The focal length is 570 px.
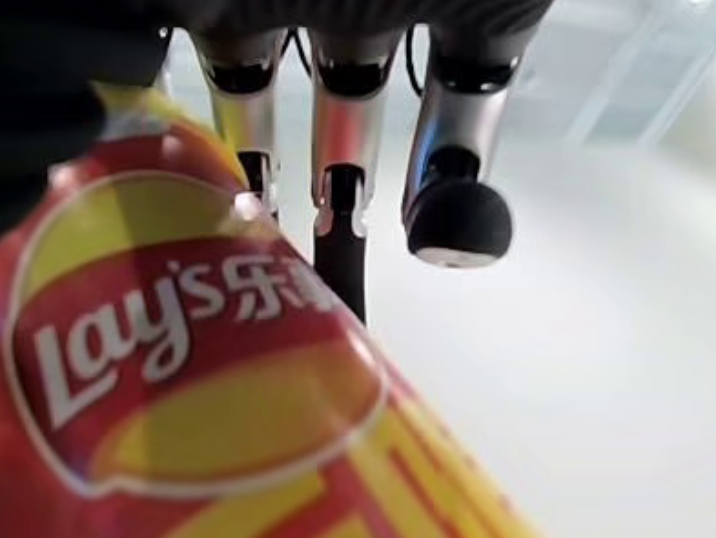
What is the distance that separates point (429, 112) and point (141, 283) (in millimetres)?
74

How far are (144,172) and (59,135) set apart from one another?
0.111ft

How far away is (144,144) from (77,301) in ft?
0.10

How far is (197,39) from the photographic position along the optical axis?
123 millimetres

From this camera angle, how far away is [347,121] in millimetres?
140

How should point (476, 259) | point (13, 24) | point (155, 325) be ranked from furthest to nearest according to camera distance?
point (476, 259) > point (155, 325) > point (13, 24)

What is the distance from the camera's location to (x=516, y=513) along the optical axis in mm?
74

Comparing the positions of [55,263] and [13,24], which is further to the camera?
[55,263]

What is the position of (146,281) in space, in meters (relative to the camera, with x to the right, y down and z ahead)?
(-0.029, 0.002, 0.077)

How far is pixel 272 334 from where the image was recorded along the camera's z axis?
74mm

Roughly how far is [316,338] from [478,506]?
0.03 metres

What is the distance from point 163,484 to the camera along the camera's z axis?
6.1cm

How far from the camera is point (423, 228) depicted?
0.12m

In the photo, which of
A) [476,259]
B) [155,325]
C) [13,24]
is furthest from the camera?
[476,259]

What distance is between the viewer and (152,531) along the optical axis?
0.193 ft

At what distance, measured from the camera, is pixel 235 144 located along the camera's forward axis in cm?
14.9

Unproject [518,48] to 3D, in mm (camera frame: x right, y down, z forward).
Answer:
(26, -37, 105)

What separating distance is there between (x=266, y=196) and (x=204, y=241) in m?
0.08

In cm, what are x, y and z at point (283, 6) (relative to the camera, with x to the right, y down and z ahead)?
(-1.0, -3.5, 8.0)

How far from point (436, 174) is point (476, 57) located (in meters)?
0.03

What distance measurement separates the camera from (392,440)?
69 mm

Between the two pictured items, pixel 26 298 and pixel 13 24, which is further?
pixel 26 298
